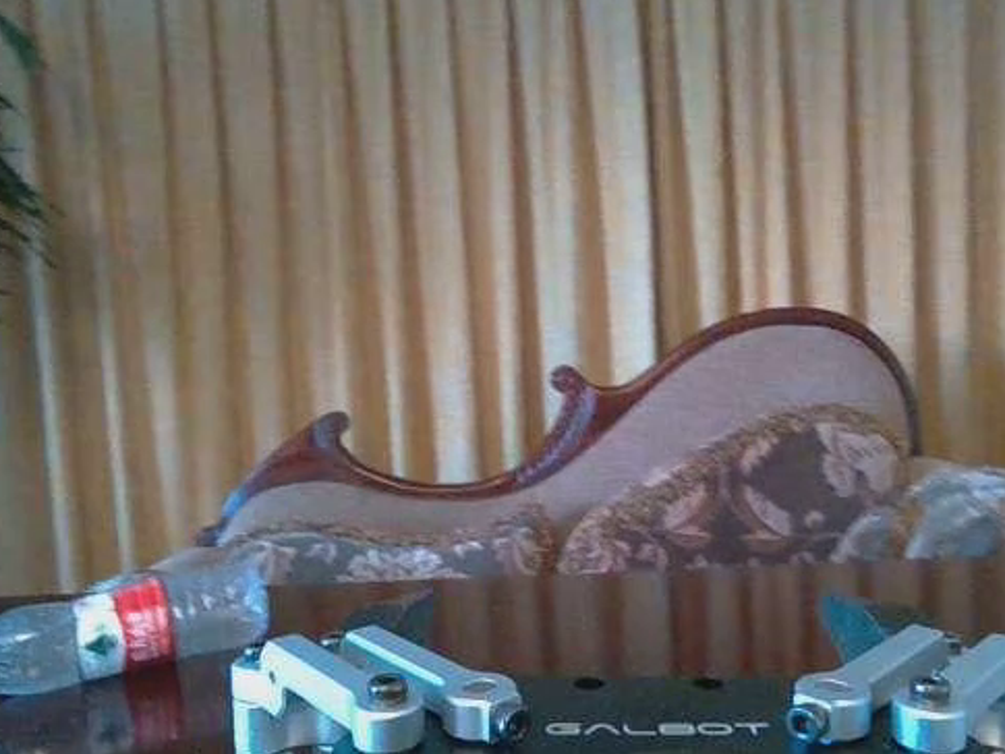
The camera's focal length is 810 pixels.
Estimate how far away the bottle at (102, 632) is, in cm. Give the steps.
Actual size ≈ 5.4 cm
Endpoints: (93, 593), (112, 674)
Size in pixels = √((112 - 93)² + (674 - 593)²) = 83 px
Depth = focal length × actual size / size in pixels = 810 × 5.4 / 83 = 52.7 cm
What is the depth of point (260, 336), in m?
2.44
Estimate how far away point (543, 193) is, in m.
2.38
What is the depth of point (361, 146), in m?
2.38
